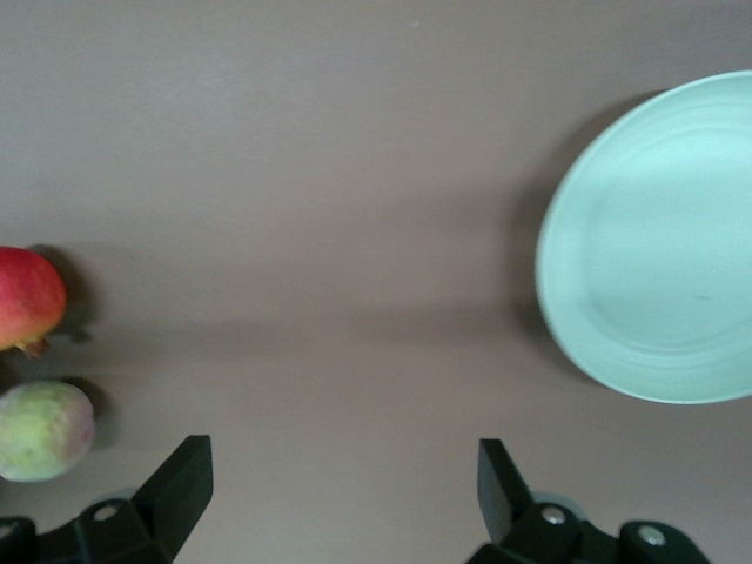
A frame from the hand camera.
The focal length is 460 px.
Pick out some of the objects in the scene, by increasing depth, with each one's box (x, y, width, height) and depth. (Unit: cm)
- light green plate: [536, 72, 216, 331], 32.7 cm
- red pomegranate: [0, 247, 67, 110], 33.0 cm

